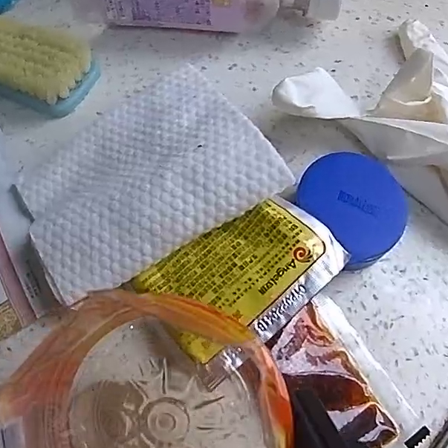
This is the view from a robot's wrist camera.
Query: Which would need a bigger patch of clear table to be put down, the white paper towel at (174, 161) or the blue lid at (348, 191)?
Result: The white paper towel.
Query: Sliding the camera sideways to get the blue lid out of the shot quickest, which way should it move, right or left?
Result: Left.
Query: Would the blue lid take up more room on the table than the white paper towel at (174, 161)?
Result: No.
